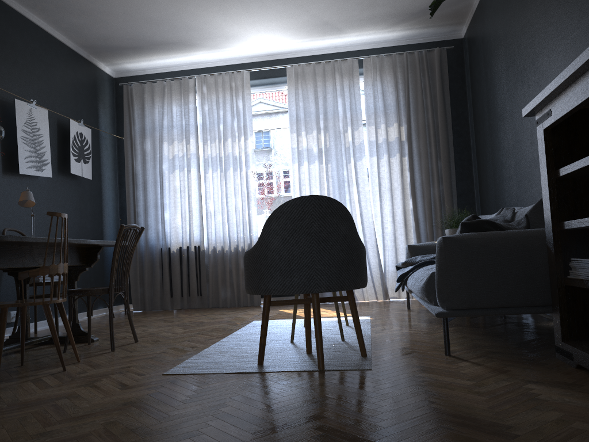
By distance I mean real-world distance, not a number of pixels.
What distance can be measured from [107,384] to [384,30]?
483cm

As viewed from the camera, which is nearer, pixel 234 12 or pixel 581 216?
pixel 581 216

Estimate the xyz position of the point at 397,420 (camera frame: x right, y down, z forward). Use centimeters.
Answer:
(32, 60, 159)

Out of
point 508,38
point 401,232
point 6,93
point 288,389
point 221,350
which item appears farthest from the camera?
point 401,232

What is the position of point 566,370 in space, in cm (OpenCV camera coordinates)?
(111, 58, 208)

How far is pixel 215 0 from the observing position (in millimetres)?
4834

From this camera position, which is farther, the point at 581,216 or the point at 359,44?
the point at 359,44

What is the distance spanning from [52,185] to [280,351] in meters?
3.40

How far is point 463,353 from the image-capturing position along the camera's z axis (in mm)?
2562

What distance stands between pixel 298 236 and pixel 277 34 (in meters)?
3.93

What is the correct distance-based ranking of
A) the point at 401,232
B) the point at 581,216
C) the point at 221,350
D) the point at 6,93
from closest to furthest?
the point at 581,216
the point at 221,350
the point at 6,93
the point at 401,232

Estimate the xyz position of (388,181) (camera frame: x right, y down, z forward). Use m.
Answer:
(1.06, -0.54, 5.76)

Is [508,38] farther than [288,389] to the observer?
Yes

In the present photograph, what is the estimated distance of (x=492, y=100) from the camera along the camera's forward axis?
189 inches

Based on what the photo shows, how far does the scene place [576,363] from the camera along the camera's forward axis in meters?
2.10

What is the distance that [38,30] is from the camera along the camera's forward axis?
5.00 m

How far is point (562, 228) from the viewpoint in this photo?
2.24 m

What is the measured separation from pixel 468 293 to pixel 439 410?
92cm

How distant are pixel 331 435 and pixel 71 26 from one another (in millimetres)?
5132

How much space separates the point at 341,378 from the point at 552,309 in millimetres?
1030

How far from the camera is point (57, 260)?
11.2 feet

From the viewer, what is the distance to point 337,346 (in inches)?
116

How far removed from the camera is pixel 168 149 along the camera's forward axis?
6143 mm
